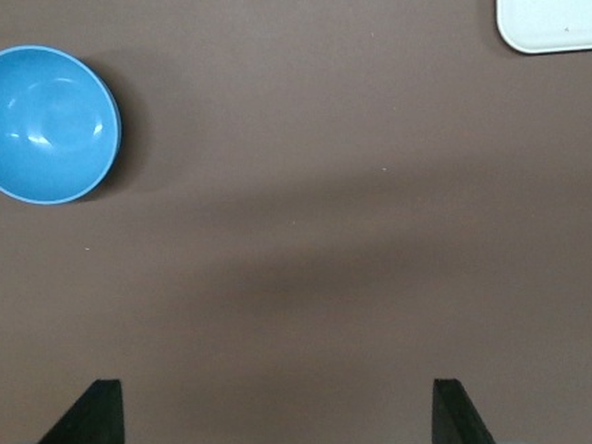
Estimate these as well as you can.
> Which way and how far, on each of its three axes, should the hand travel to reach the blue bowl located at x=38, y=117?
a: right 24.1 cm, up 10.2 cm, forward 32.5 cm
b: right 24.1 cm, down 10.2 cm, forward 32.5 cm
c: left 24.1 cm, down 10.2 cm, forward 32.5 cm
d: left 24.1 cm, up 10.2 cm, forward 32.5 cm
d: left 24.1 cm, up 10.2 cm, forward 32.5 cm
